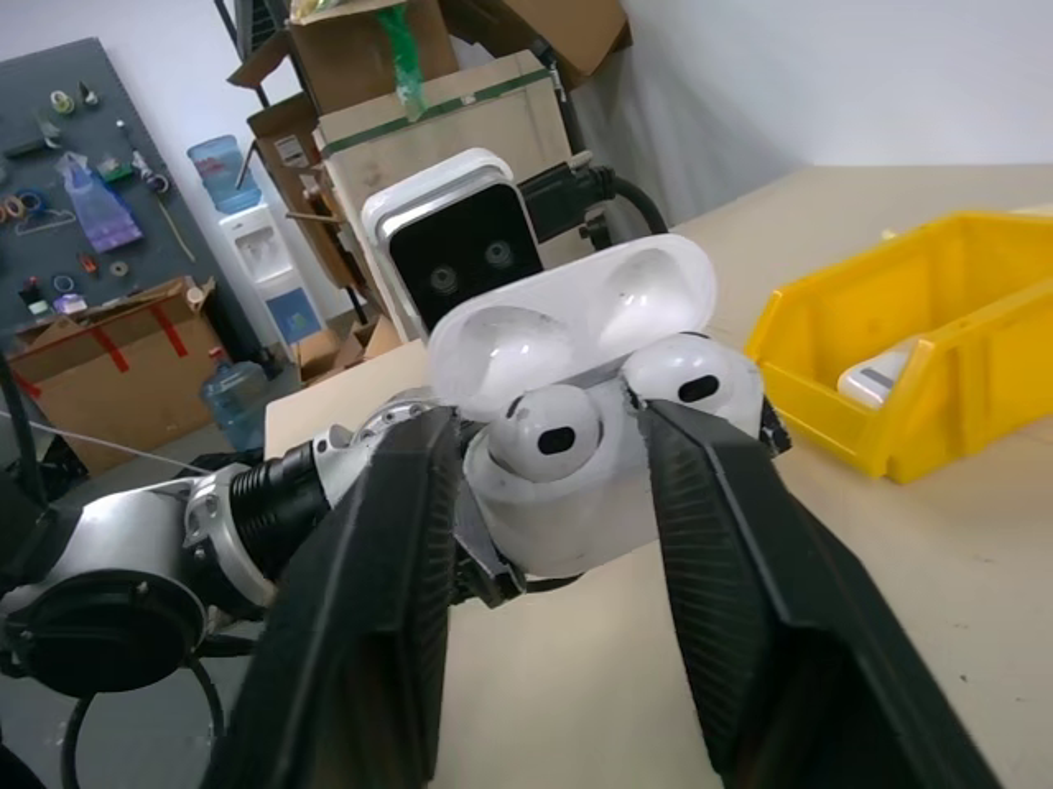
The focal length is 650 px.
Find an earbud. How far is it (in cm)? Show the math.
Location: (547, 436)
Edge pixels: (510, 472), (587, 395)
Size in the image = √((587 − 510)² + (472 − 395)²) = 109 px
Actual size ≈ 1.9 cm
Distance = focal length × actual size / size in the image = 650 × 1.9 / 109 = 11.3 cm
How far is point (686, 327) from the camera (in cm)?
12.7
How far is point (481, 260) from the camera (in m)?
0.18
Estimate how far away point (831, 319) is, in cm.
39.3
